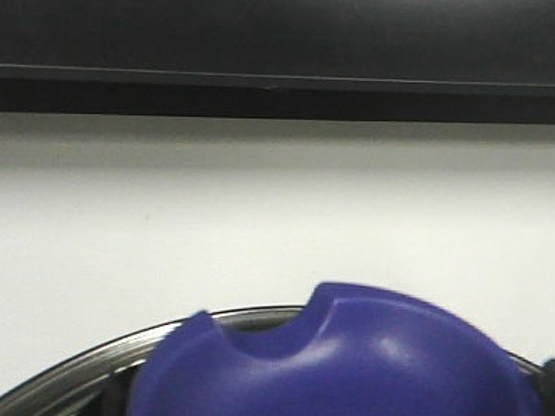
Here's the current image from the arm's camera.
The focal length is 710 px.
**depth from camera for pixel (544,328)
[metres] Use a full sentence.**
In this image, the depth of pixel (544,328) is roughly 0.493 m.

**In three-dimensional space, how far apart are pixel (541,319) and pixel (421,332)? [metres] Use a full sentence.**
The real-world distance between pixel (541,319) and pixel (421,332) is approximately 0.404 m.

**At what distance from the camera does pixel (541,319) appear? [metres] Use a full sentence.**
In camera coordinates, pixel (541,319) has a depth of 0.491 m.

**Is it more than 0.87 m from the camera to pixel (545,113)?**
No.

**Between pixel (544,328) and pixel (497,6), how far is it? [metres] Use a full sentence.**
Measured in 3D, the distance from pixel (497,6) to pixel (544,328) is 0.234 m.

